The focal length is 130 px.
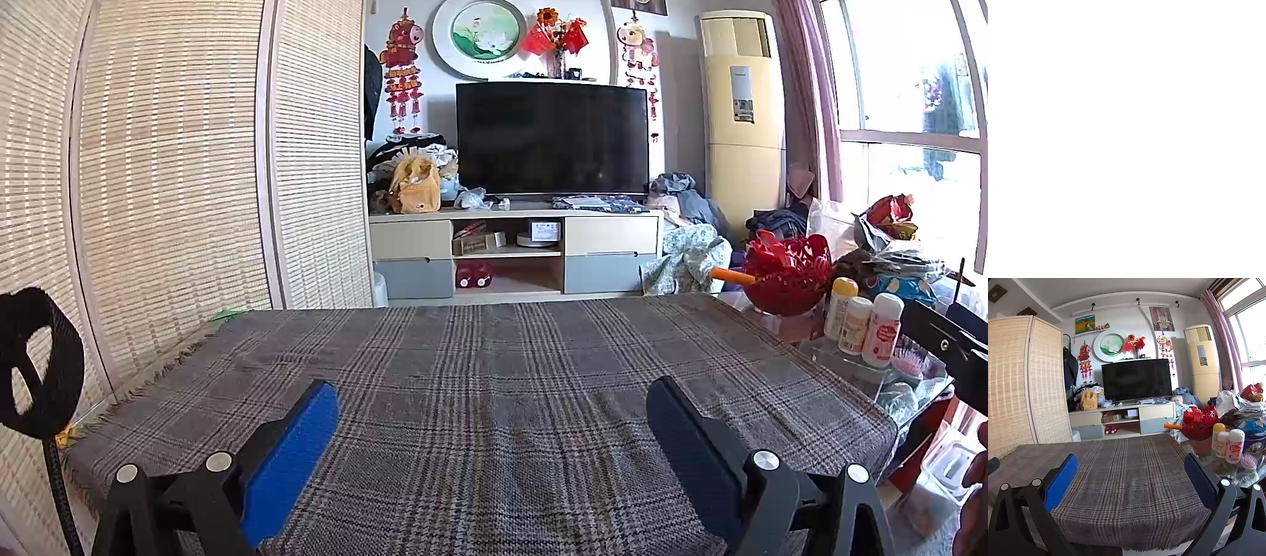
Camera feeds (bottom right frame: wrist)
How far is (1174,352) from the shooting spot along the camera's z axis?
200.9 centimetres

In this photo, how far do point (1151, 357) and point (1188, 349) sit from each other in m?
0.646

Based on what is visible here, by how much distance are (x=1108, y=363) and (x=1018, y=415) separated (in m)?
1.681

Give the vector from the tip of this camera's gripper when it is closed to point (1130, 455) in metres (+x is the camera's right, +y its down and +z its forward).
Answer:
(0.010, 0.111, 0.371)

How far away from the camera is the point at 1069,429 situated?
1.293m

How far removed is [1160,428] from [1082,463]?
1370 mm

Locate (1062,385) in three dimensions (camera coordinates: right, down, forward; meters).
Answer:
(-0.655, -0.316, 1.208)

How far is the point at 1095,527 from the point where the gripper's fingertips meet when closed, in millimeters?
207

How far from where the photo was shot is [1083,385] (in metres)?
2.054

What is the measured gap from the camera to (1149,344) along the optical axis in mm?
2007

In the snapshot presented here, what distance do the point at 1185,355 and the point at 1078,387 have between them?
195.1cm

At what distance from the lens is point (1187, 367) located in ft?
6.676

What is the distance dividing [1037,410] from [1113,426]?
1.127 meters

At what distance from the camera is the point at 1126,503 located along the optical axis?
251 mm

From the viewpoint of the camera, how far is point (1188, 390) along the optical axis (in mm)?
1898

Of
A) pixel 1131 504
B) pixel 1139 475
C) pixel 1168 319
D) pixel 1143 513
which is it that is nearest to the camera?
pixel 1143 513

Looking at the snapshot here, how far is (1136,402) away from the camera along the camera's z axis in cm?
195.2

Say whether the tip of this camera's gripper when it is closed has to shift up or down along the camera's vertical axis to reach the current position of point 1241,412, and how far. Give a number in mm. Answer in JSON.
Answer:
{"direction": "up", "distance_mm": 59}

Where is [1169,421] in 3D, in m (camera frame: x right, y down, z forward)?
(0.562, 0.054, 1.670)

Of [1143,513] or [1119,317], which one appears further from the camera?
[1119,317]

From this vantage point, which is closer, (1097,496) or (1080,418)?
(1097,496)

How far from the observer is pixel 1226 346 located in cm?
133.3

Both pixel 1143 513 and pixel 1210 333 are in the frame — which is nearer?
pixel 1143 513

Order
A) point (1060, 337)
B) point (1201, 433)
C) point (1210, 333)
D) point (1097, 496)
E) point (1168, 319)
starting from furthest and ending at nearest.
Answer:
1. point (1168, 319)
2. point (1210, 333)
3. point (1060, 337)
4. point (1201, 433)
5. point (1097, 496)

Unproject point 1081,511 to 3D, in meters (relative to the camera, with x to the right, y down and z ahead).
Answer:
(-0.104, 0.212, 0.228)

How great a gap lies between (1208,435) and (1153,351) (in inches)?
77.04

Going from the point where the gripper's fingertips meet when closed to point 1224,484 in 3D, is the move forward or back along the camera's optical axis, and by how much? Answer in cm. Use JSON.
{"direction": "back", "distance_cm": 7.1}
